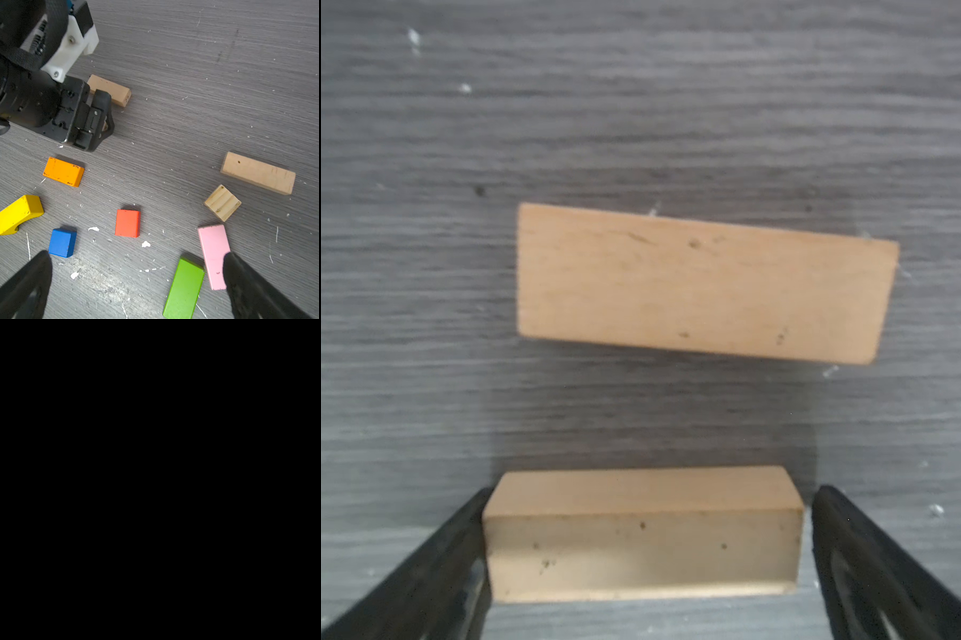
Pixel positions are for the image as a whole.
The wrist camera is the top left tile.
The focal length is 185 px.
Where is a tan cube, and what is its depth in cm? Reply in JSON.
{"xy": [222, 203], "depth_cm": 21.8}
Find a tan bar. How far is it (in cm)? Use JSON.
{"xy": [258, 172], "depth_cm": 21.8}
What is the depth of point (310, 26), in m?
0.262
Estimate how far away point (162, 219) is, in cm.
24.0
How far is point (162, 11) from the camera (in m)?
0.326
